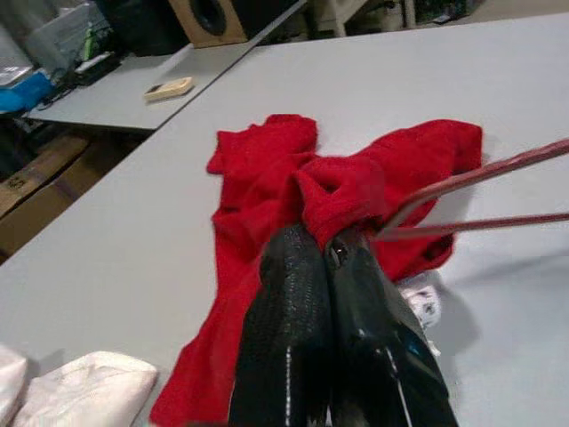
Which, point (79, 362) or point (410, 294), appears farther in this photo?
point (79, 362)

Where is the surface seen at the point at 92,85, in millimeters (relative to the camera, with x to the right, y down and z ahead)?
(-599, -402, 1104)

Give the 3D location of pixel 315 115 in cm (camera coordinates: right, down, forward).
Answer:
(4.3, -14.8, 53.0)

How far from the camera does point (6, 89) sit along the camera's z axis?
1.12 metres

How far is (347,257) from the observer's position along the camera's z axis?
72 mm

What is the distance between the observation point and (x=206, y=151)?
0.57 m

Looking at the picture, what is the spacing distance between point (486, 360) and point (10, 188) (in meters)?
1.43

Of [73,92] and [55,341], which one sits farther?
[73,92]

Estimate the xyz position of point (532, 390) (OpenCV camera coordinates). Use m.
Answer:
(0.150, 0.106, 0.218)

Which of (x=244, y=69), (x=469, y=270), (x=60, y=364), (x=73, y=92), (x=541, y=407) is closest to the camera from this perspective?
(x=541, y=407)

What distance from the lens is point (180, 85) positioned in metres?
0.78

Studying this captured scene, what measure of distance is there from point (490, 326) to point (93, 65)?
4.188ft

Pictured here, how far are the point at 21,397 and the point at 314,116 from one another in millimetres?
466

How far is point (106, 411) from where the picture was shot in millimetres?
285

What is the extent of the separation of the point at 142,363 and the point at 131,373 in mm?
17

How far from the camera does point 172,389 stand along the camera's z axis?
0.27 meters

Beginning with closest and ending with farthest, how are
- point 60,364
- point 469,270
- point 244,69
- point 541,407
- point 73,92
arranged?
point 541,407, point 469,270, point 60,364, point 244,69, point 73,92

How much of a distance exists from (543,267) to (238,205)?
0.942 ft

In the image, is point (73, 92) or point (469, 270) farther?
point (73, 92)

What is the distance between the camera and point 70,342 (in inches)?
15.06

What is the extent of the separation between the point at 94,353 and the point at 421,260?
32.2 centimetres

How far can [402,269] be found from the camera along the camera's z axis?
256mm

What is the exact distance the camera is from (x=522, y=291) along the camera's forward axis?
0.26 metres
